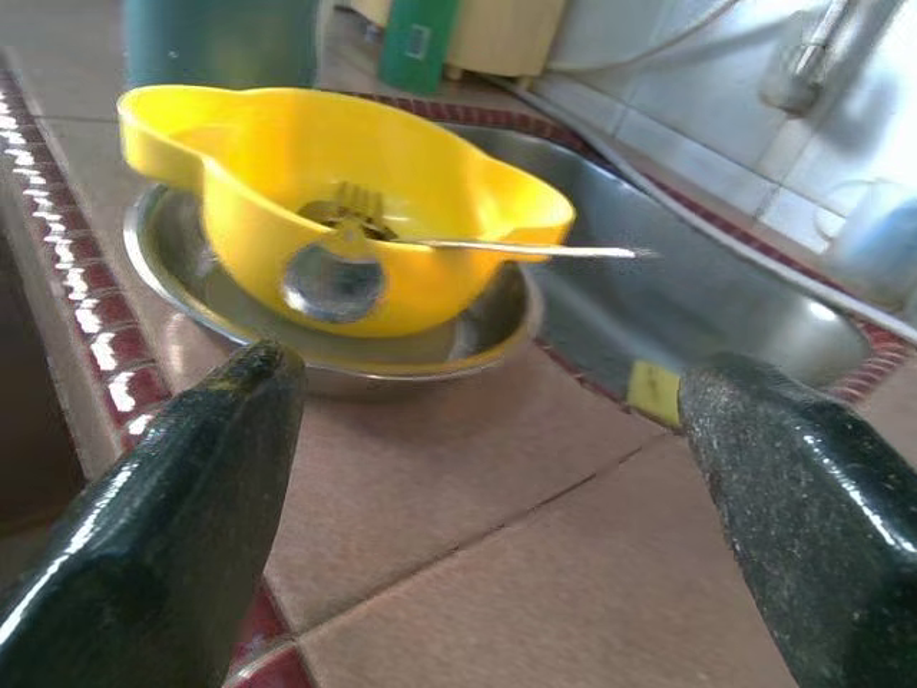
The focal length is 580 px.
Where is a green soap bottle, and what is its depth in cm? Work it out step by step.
Location: (419, 29)
Edge pixels: (386, 34), (445, 48)
Size in the image = sqrt((445 - 386)**2 + (48 - 34)**2) = 61 px
Physical size ~ 5.6 cm
Depth = focal length * physical size / size in the image = 580 * 5.6 / 61 = 53.2 cm
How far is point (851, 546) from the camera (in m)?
0.06
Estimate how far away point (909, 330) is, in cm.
40.2
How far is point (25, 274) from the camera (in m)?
0.25
